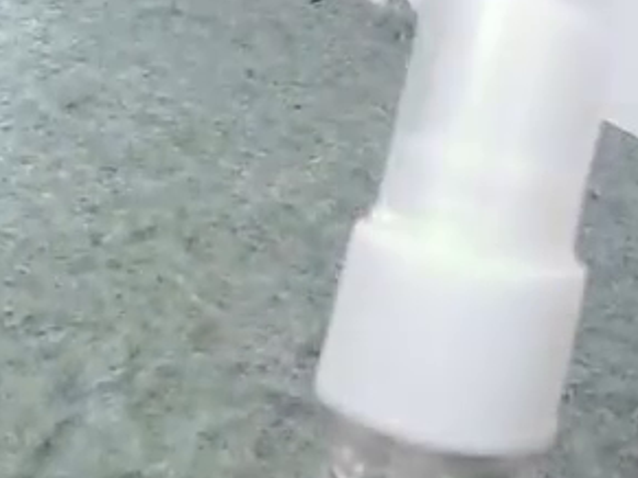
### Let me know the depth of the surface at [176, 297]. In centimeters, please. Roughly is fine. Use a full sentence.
The camera sees the surface at [176, 297] at a depth of 35 cm.

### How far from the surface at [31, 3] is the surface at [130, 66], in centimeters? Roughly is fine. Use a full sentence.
Taking depth into account, the surface at [130, 66] and the surface at [31, 3] are 8 cm apart.

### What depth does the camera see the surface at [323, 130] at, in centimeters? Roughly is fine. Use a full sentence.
The surface at [323, 130] appears at a camera distance of 46 cm.

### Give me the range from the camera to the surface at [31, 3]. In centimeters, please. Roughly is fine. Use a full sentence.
The camera sees the surface at [31, 3] at a depth of 54 cm.

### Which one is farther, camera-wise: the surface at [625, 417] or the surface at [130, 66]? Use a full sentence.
Of the surface at [625, 417] and the surface at [130, 66], the more distant from the viewpoint is the surface at [130, 66].

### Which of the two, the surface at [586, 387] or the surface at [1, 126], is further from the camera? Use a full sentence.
Of the surface at [586, 387] and the surface at [1, 126], the more remote from the camera is the surface at [1, 126].

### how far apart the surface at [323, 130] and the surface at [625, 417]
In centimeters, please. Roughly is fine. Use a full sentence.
The straight-line distance between the surface at [323, 130] and the surface at [625, 417] is 21 cm.

